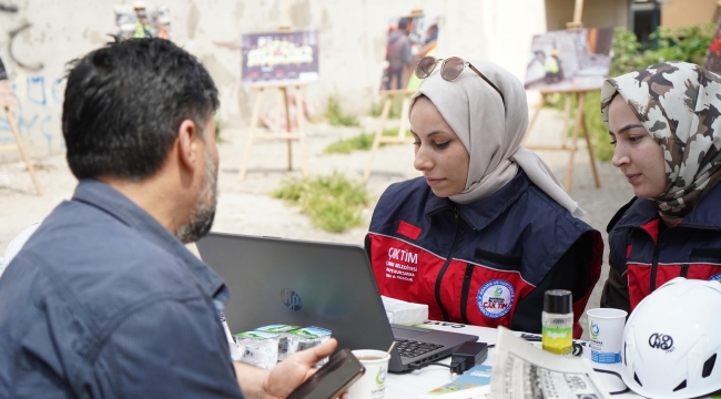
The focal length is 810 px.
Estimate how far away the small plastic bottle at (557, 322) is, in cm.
183.9
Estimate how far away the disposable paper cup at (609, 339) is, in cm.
200.0
